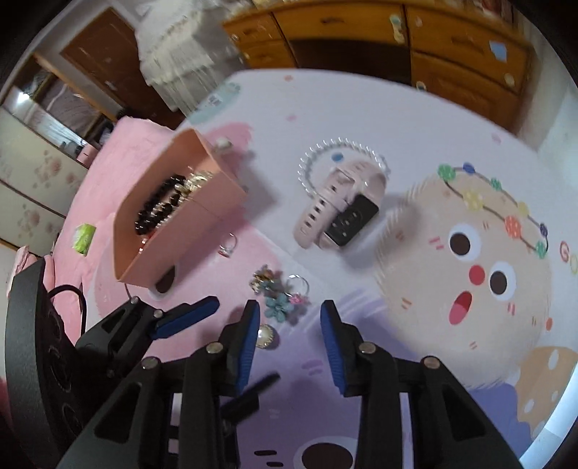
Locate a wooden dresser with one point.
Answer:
[397, 32]

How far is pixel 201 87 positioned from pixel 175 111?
120.4 cm

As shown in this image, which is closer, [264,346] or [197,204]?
[264,346]

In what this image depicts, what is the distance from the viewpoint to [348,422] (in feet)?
0.385

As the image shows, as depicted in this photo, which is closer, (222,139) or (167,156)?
(222,139)

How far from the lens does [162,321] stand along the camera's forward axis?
5.31 inches

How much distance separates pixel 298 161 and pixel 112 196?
90.2cm

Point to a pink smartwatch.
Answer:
(339, 211)

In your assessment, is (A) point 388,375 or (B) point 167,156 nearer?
(A) point 388,375

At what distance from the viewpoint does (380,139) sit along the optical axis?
175 millimetres

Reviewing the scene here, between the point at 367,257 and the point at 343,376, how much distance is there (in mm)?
99

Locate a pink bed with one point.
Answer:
(105,173)

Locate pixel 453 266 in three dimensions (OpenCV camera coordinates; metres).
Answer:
(0.116, 0.013, 0.125)

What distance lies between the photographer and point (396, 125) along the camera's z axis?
17.4cm

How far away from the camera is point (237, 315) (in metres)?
0.175

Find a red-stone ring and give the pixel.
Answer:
[227, 247]

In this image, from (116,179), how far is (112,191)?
0.070 m

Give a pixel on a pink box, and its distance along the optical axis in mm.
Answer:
[188,216], 184 mm

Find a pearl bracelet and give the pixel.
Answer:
[339,152]

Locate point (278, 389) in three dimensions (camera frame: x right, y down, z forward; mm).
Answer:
(-9, 107, 143)

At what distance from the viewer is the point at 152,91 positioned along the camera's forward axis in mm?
2083

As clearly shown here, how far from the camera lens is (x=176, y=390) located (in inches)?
2.53

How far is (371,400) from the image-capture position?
51 millimetres
